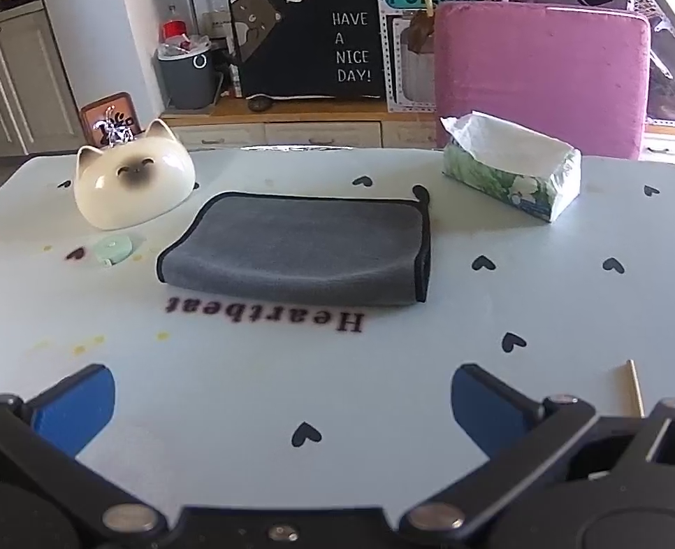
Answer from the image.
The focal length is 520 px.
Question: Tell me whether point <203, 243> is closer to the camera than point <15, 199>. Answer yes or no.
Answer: Yes

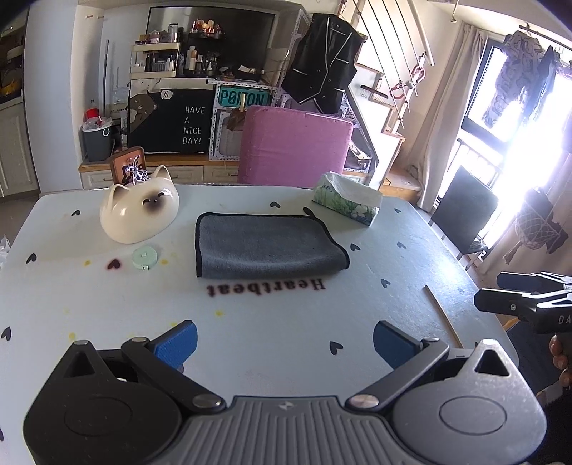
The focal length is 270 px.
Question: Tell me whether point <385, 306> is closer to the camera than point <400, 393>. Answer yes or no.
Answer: No

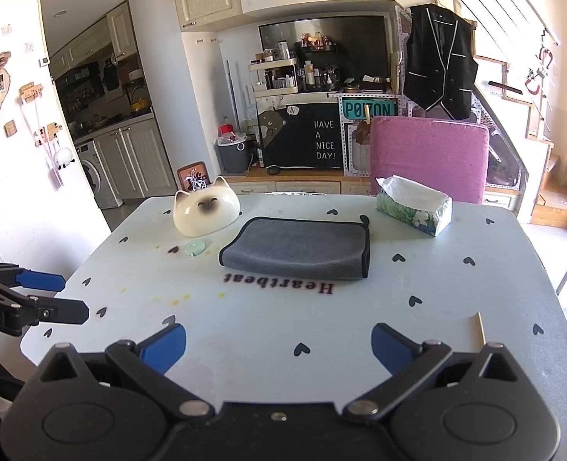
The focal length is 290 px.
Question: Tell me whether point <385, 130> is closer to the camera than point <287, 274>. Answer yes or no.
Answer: No

